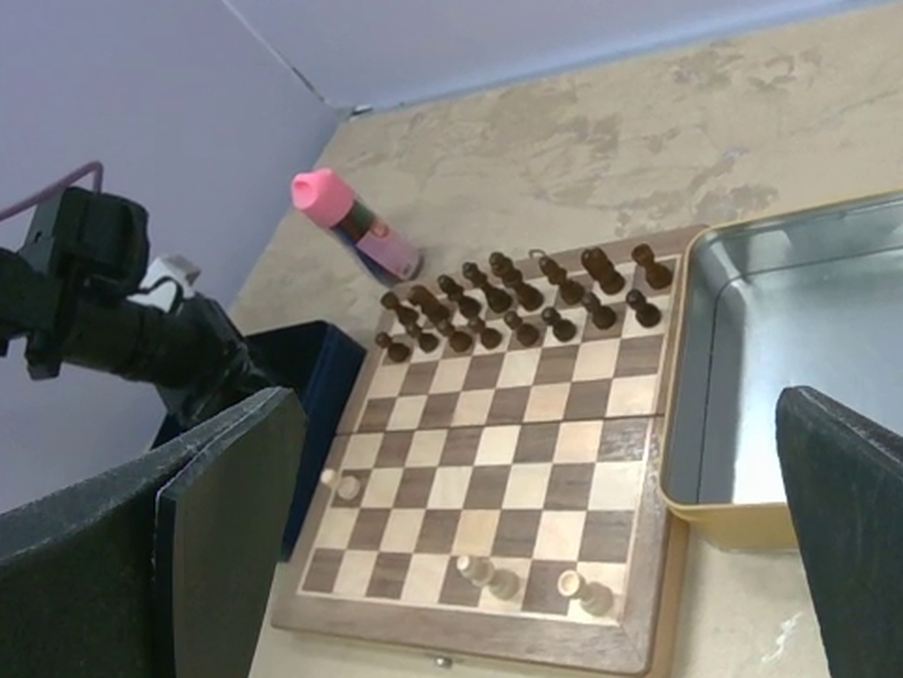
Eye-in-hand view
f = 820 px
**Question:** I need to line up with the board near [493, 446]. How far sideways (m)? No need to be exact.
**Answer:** left by 0.03 meters

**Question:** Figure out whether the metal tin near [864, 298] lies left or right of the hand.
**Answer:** right

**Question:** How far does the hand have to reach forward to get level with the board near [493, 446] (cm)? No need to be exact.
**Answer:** approx. 19 centimeters

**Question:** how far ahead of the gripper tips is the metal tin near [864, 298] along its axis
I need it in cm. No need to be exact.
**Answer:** approx. 23 centimeters

